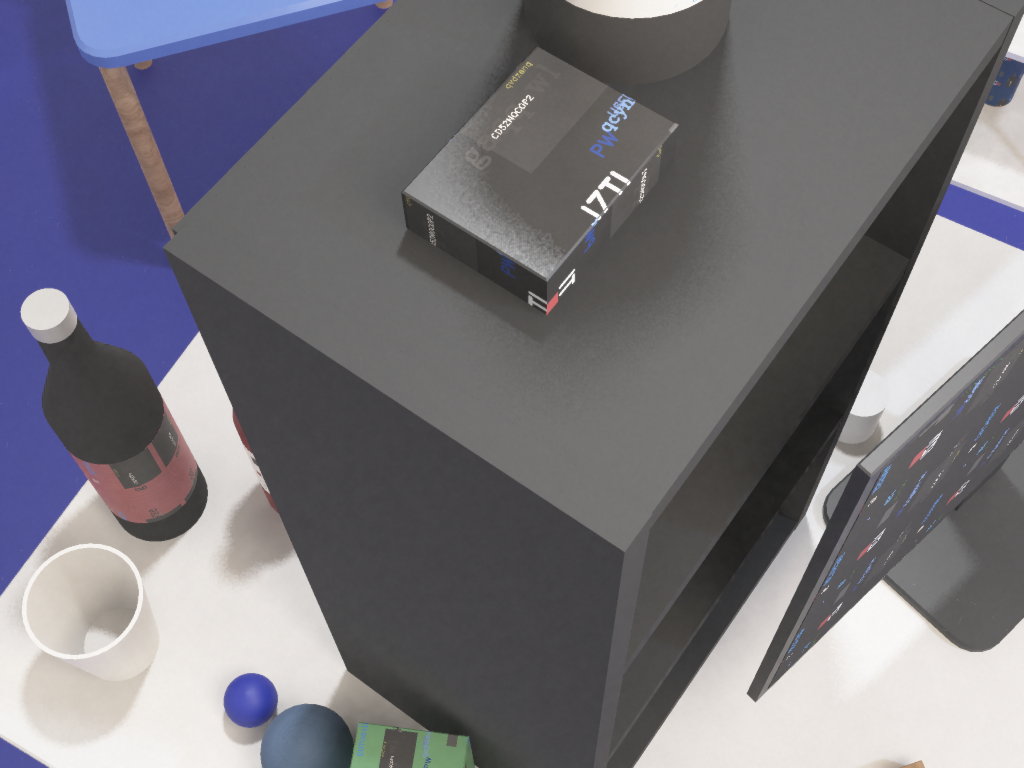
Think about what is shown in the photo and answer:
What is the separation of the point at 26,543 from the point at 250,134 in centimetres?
68.0

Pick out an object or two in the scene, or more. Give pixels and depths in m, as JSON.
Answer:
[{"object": "box", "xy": [540, 178], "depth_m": 0.534}, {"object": "bottle", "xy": [115, 424], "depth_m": 0.959}]

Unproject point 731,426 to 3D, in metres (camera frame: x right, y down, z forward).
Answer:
(0.112, 0.022, 0.724)

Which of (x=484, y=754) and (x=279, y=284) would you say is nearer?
(x=279, y=284)

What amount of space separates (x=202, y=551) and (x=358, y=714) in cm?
18.5

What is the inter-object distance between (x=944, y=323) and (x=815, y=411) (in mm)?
323

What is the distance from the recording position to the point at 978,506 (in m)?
1.117

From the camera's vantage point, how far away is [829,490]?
3.730 ft

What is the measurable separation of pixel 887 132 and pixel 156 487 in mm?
657

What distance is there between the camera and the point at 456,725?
962 mm

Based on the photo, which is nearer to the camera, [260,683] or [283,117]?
[283,117]

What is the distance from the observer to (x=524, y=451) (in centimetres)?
50.9

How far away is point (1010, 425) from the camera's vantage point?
852 mm

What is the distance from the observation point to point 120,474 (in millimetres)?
1011

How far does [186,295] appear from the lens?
0.582 metres

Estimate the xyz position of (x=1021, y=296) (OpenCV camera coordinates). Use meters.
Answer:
(0.438, -0.075, 1.216)

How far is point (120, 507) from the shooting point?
1.068 m
